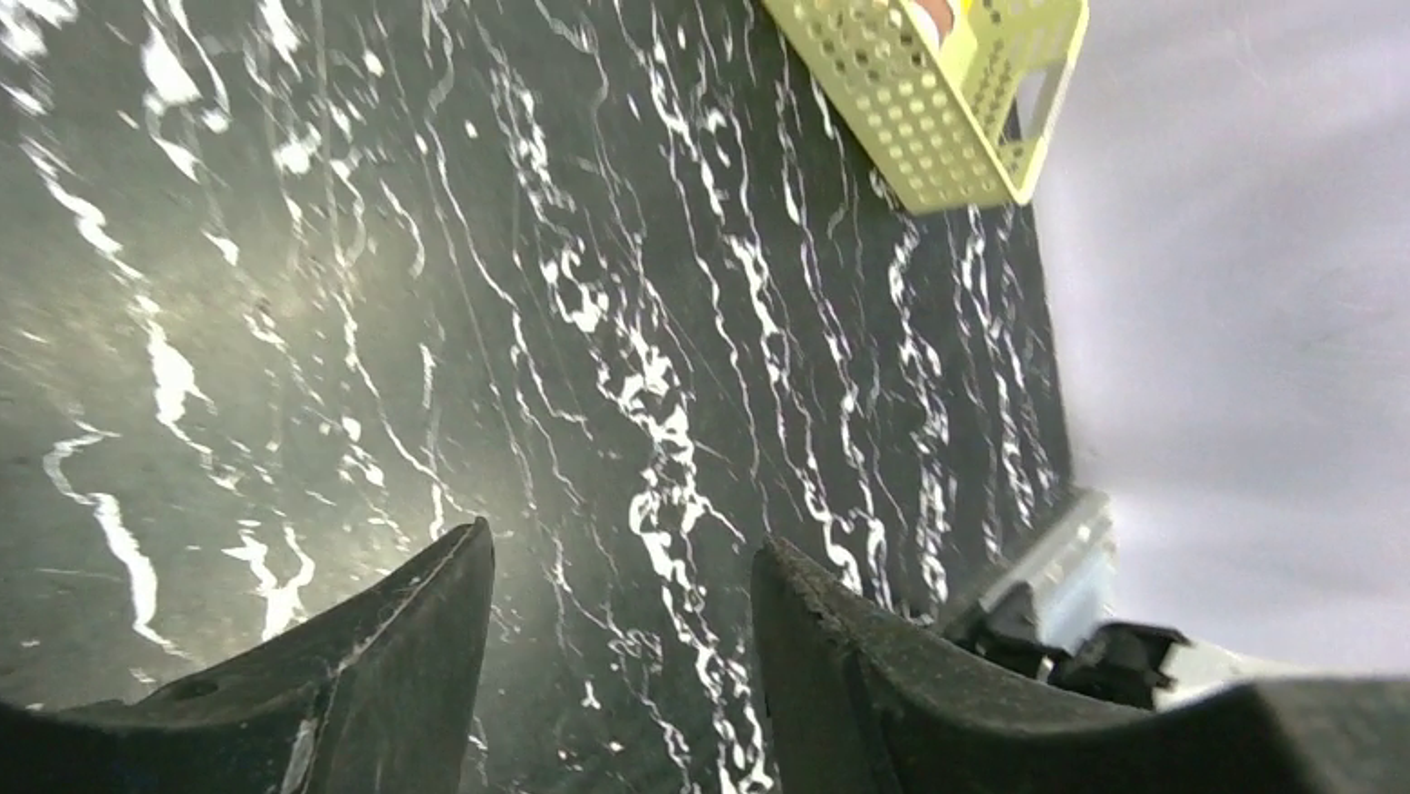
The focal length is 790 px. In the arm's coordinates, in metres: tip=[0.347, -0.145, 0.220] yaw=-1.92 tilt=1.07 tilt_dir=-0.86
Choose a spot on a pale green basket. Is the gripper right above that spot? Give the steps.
Pale green basket: pixel (921, 98)
Spot straight below the gripper: (276, 490)
Error right in the image ≈ 0.360 m
Error up in the image ≈ 0.234 m
Image right, in the arm's axes = (cos(yaw), sin(yaw)) = (cos(-1.92), sin(-1.92)) = (-0.342, -0.940)
Image up, in the arm's axes = (-sin(yaw), cos(yaw)) = (0.940, -0.342)
Move = error right × image right + error up × image up = 0.360 × (-0.342, -0.940) + 0.234 × (0.940, -0.342) = (0.097, -0.418) m
Goal = tip + move = (0.347, -0.145) + (0.097, -0.418) = (0.444, -0.563) m
Distance to move = √(0.097² + (-0.418)²) = 0.429 m
Lined up (within 0.02 m)? 0.429 ≥ 0.02, so no
